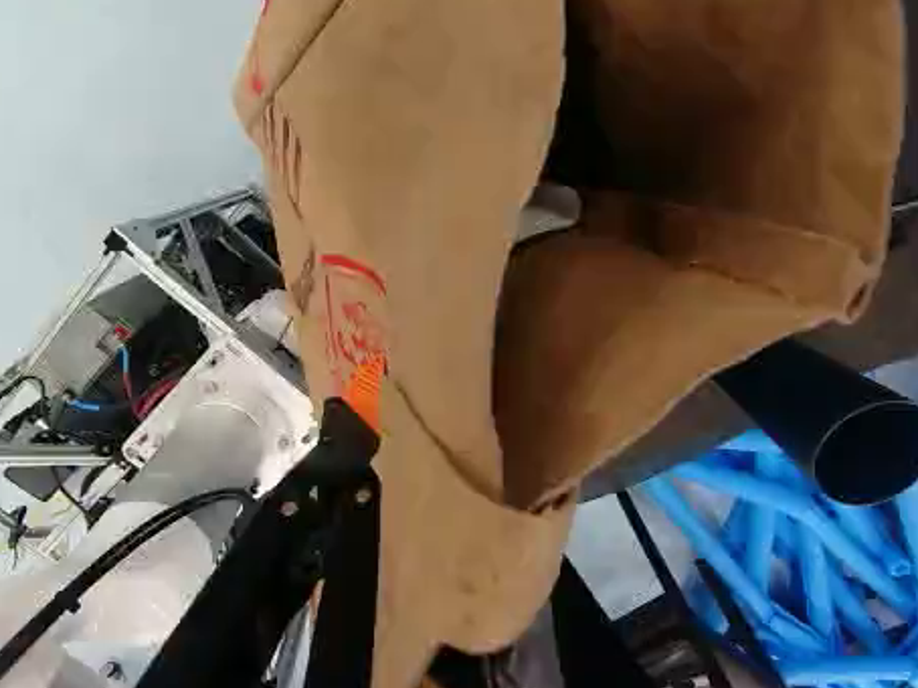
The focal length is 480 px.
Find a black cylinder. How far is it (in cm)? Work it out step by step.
Position in the image: (862, 440)
Endpoints: (789, 454), (866, 379)
Size in pixels = √((866 - 789)² + (454 - 379)²) = 107 px
Real size ≈ 7.4 cm
Depth = focal length × real size / size in pixels = 480 × 7.4 / 107 = 33.2 cm
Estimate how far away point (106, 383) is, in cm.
72.5
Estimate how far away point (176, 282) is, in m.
0.568
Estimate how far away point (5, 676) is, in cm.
29.3
